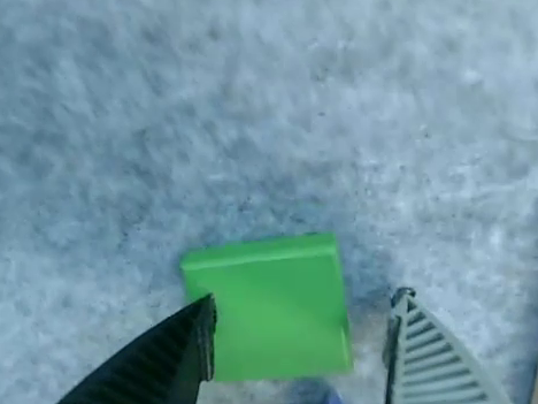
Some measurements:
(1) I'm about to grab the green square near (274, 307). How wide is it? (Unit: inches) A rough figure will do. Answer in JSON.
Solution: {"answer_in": 1}
